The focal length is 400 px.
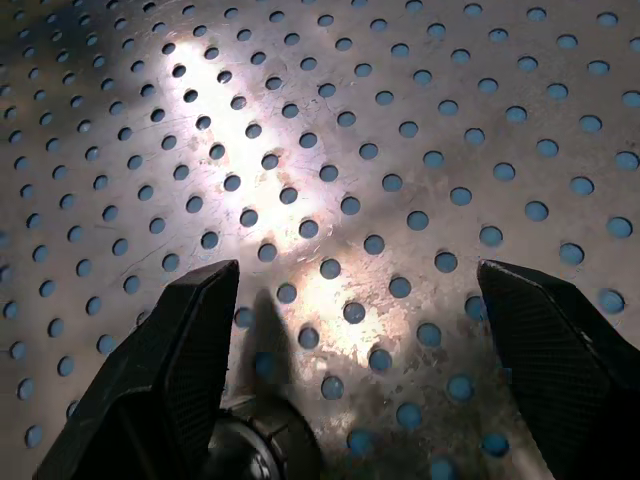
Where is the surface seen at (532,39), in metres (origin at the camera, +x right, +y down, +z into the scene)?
(0.074, -0.069, 0.132)

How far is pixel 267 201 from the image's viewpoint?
12.9 cm

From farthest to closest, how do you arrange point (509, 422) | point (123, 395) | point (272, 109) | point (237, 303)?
point (272, 109), point (237, 303), point (509, 422), point (123, 395)

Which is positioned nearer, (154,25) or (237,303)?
(237,303)

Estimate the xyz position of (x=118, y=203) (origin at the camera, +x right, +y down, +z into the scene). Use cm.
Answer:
(-6.9, -1.4, 13.9)

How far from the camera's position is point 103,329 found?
0.122 metres

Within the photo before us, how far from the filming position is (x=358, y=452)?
99 millimetres

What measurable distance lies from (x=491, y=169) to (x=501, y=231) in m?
0.020

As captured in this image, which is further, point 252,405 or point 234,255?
point 234,255

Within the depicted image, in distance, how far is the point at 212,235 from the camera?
128 millimetres

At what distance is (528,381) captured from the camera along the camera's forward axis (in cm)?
7.9

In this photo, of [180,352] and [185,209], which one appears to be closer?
[180,352]

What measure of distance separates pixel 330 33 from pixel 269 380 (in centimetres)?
12.6

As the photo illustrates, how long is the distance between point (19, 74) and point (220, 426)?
18.5 centimetres

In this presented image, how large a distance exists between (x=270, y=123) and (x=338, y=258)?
57 millimetres

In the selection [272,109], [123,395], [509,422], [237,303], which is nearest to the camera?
[123,395]

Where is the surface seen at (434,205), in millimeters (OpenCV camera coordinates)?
(36, -11, 118)

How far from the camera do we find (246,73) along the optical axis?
14.8cm

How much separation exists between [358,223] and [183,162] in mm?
67

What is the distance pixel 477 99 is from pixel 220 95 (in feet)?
0.301

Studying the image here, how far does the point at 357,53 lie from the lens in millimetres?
143

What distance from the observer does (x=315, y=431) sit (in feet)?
0.335

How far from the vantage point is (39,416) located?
11.6 cm
